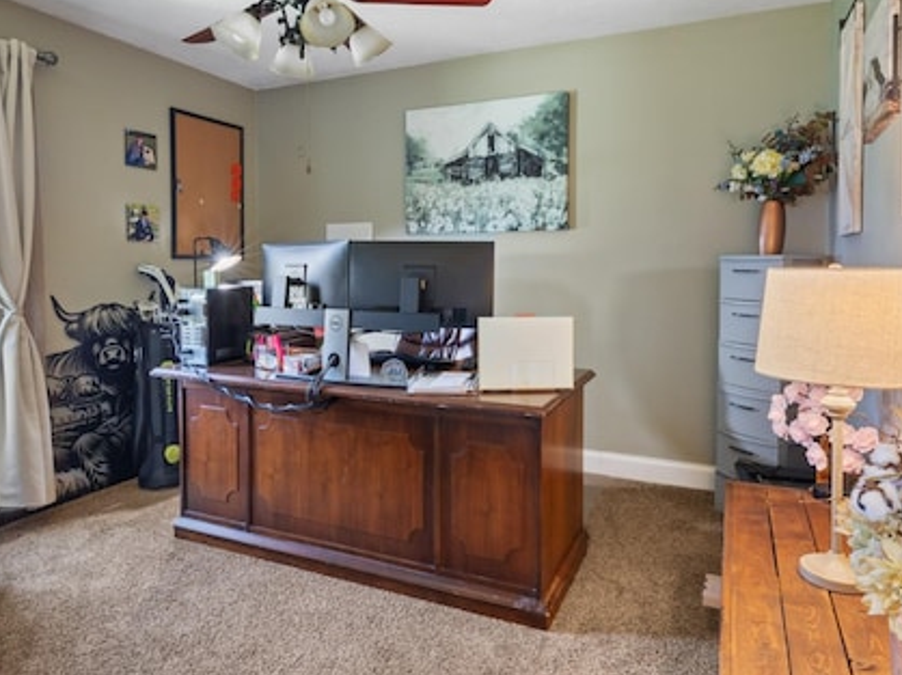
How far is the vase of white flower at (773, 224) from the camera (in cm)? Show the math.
Edges: (773, 199), (770, 255)
Physical span: about 27.5 cm
Span in the image = sqrt((773 - 770)^2 + (255 - 199)^2) = 56 px
Focal length: about 610 px
Depth = focal length * physical span / span in the image = 610 * 27.5 / 56 = 299.6 cm
